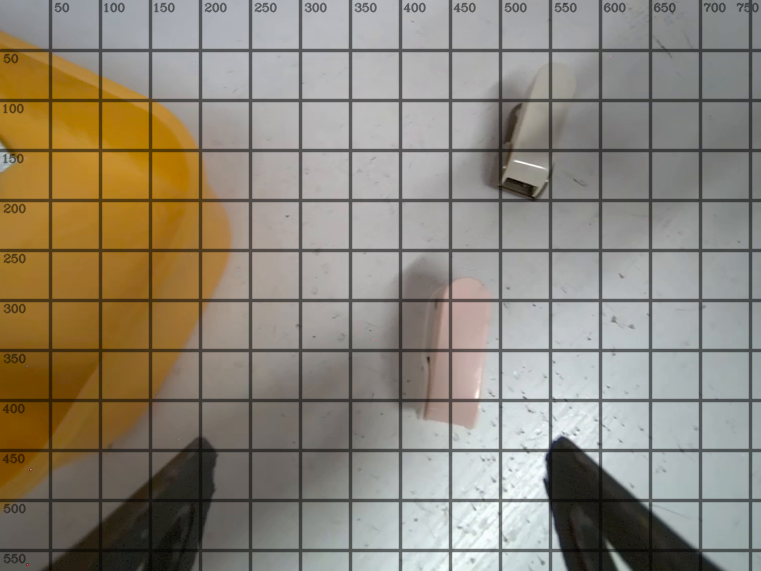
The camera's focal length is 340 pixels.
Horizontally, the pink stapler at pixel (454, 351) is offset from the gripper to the right.
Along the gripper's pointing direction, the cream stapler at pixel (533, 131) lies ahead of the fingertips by 13.2 centimetres.
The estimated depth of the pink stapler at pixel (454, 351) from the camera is 15.3 centimetres.
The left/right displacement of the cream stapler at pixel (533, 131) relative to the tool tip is 8.7 centimetres right.
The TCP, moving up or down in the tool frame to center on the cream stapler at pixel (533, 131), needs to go 6.2 centimetres up.
